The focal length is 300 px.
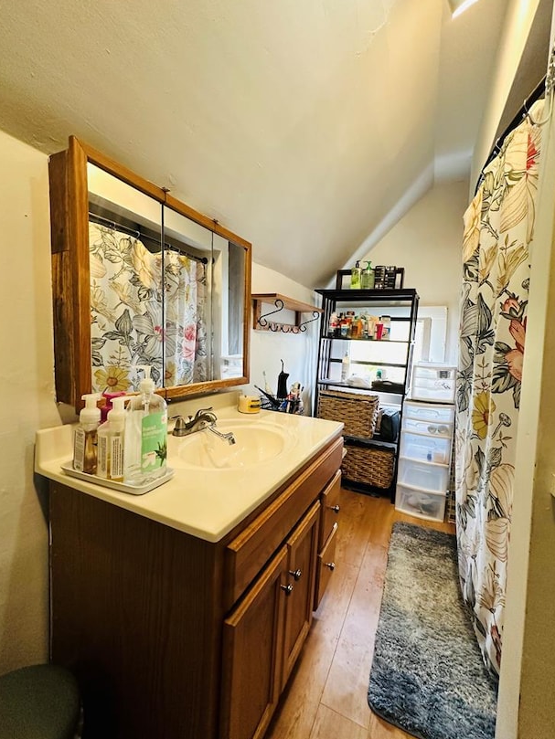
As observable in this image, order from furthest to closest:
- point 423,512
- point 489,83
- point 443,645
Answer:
1. point 423,512
2. point 489,83
3. point 443,645

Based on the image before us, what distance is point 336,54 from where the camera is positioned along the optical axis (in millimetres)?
1021

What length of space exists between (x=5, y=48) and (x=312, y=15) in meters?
0.81

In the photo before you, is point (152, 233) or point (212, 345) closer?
point (152, 233)

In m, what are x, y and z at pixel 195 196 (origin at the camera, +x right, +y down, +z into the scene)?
(-0.32, -0.67, 1.15)

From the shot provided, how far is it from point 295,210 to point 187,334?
0.92 metres

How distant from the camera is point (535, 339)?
0.67 meters

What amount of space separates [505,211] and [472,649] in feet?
5.51

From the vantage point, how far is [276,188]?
137 cm

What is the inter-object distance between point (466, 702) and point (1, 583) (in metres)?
1.49

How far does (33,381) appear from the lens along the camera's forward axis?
2.56ft

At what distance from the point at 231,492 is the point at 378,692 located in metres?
1.00

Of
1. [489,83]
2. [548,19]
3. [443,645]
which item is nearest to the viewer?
[548,19]

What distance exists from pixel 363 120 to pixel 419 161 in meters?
0.89

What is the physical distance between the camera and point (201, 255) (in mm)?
1246

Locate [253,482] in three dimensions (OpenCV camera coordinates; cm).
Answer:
(-6, 28, 76)

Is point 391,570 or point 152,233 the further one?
point 391,570

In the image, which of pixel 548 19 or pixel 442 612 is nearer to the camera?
pixel 548 19

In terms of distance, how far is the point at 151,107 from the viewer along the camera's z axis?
2.69 feet

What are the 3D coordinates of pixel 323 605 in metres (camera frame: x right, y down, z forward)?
(0.21, 1.10, 1.40)

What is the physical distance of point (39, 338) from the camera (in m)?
0.79

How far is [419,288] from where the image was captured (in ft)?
8.39

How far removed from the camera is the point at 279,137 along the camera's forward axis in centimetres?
115
